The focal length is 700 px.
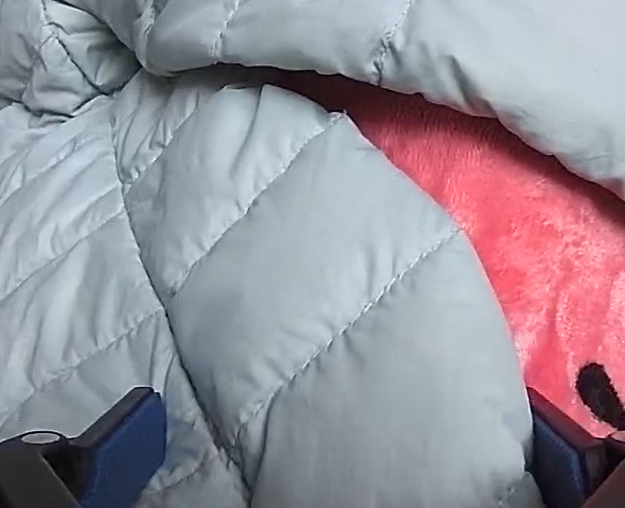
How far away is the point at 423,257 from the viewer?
0.134m

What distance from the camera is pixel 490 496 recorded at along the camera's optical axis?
0.116 m

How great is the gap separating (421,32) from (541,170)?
41 mm

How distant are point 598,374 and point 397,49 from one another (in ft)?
0.274

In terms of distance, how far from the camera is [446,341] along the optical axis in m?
0.126

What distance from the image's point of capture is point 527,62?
14.4 centimetres

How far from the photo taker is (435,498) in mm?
119

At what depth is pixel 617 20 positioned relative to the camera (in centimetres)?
14.8

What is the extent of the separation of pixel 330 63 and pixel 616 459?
0.108m

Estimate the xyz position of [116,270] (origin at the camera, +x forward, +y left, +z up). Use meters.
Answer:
(0.174, 0.050, -0.004)

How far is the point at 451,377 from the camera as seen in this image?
12.4cm

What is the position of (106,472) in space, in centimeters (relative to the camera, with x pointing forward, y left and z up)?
(10.6, 3.3, -3.5)

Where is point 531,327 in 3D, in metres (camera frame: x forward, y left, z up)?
(0.141, -0.045, -0.015)

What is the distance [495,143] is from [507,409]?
0.208 ft

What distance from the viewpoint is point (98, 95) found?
246 mm

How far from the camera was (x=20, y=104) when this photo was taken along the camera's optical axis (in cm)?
27.1
